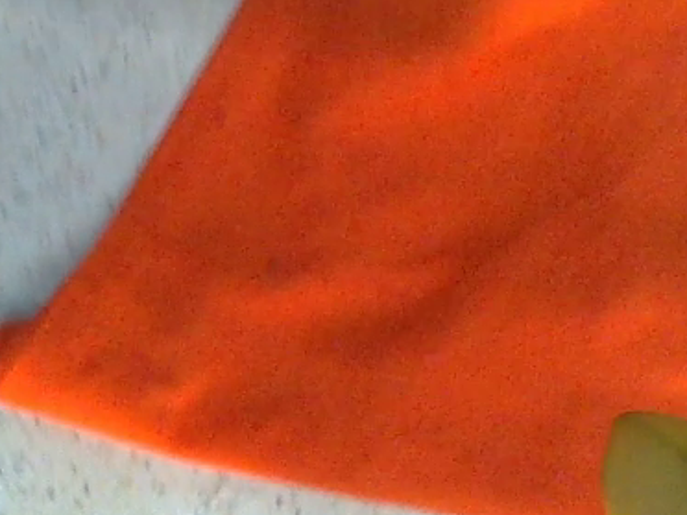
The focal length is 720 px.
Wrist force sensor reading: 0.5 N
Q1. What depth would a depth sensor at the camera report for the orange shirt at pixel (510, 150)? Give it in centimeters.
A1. 23.3 cm

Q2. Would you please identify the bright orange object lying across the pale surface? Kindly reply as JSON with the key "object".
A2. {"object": "piece of orange cloth, possibly a garment"}

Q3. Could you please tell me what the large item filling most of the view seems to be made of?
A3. It seems to be made of soft fabric.

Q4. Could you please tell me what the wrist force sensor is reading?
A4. The wrist force sensor is reading 0.5 N.

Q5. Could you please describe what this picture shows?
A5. A close-up of a bright orange piece of cloth lying on a pale, speckled surface, with a yellowish-green rounded tip, probably part of the gripper, at the lower right corner.

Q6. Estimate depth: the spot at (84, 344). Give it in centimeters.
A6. 24.5 cm

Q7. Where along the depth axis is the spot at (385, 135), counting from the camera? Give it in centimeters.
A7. 23.5 cm

